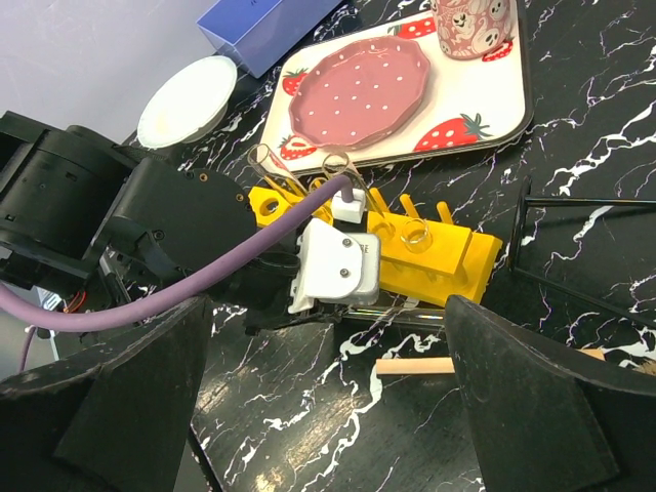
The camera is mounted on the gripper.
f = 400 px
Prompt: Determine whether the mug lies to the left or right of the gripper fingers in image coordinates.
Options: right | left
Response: right

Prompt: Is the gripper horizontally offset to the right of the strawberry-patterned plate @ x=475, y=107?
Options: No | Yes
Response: No

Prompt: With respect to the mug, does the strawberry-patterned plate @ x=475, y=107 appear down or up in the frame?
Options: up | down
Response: down

